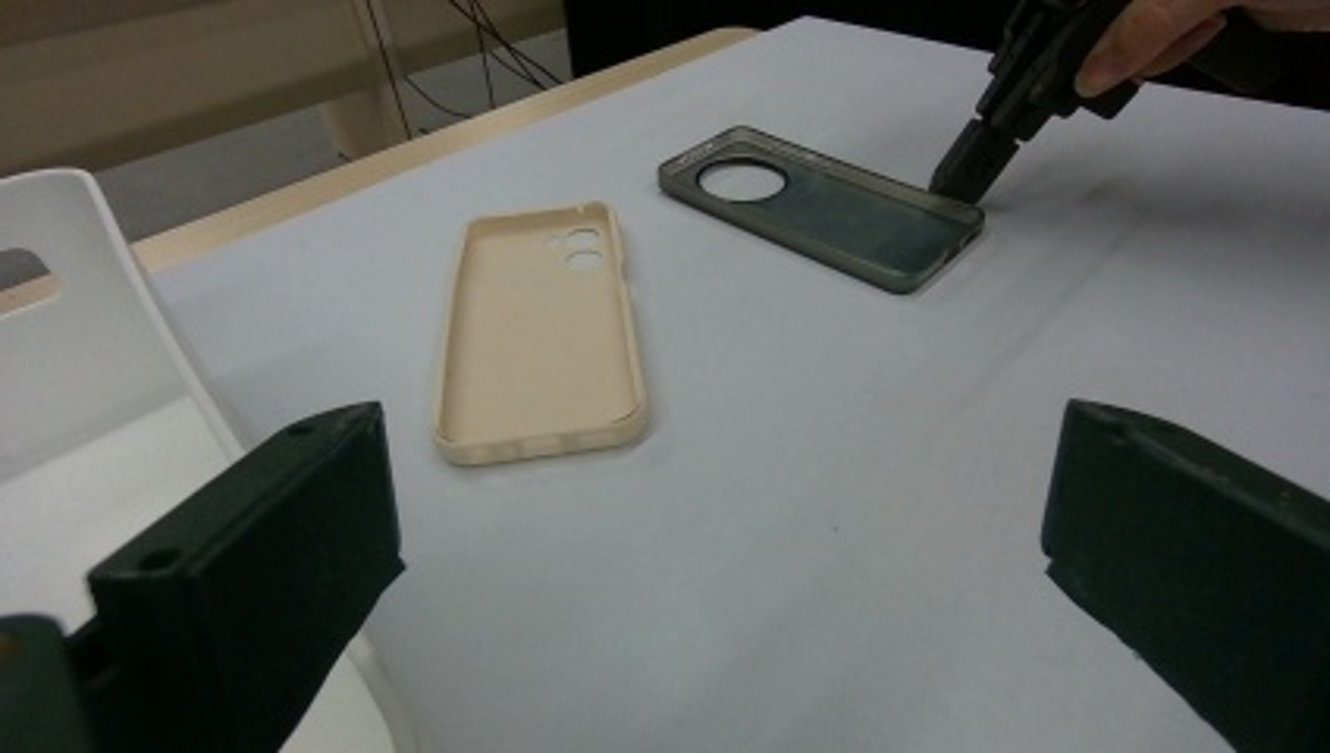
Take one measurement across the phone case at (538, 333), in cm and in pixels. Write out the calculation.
True size ≈ 8.2 cm
Endpoints: (447, 345), (630, 321)
Size in pixels = √((630 − 447)² + (345 − 321)²) = 185 px
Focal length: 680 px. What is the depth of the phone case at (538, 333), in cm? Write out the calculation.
Depth = focal length × true size ÷ size in pixels = 680 × 8.2 ÷ 185 = 30.1 cm
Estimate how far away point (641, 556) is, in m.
0.22
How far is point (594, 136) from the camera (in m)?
0.46
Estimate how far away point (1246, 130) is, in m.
0.41
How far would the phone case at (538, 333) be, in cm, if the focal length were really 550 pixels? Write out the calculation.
Depth = focal length × true size ÷ size in pixels = 550 × 8.2 ÷ 185 = 24.4 cm
